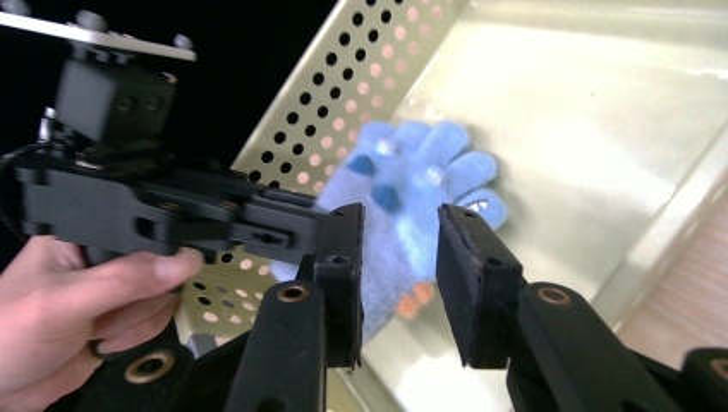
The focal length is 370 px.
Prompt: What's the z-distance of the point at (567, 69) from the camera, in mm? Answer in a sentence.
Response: The camera sees the point at (567, 69) at a depth of 207 mm.

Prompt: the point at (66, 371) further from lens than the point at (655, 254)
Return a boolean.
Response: true

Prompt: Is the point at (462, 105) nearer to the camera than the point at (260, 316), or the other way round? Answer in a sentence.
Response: When the point at (260, 316) and the point at (462, 105) are compared by distance to the camera, the closer is the point at (260, 316).

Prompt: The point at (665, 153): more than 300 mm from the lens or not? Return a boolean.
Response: false

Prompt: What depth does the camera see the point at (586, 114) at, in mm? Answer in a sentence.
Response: Looking through the camera, the point at (586, 114) is about 192 mm away.

